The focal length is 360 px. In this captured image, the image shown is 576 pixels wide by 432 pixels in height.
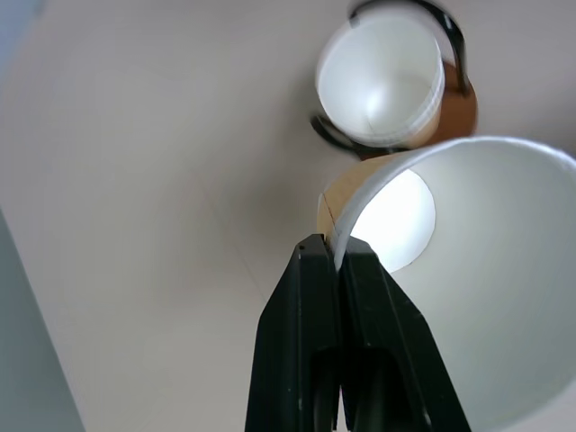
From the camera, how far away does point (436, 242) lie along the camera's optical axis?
15.6 cm

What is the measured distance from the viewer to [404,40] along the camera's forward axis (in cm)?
22.9

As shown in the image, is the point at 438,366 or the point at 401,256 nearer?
the point at 438,366

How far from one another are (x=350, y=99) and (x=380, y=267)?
231 mm

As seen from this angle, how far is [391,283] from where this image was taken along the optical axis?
6.9 cm

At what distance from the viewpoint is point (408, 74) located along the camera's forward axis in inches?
10.21

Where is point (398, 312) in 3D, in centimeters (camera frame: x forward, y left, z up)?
(6.4, -2.0, -1.7)

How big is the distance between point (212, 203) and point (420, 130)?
227 millimetres

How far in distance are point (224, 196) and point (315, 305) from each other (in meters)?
0.325

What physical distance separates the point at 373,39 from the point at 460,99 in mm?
86

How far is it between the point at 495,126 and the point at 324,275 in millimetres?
271

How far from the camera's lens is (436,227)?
0.158 metres

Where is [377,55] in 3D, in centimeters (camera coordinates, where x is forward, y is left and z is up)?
(25.0, -6.3, 11.5)

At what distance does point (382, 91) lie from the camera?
0.282 meters

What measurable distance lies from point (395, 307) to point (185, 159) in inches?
14.40

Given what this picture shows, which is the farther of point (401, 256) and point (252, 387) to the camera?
point (401, 256)

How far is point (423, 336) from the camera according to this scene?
0.202 feet

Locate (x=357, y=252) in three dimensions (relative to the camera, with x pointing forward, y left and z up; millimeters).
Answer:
(76, -15, -8)

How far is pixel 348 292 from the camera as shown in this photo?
0.223 feet

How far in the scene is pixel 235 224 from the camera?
37.5 centimetres
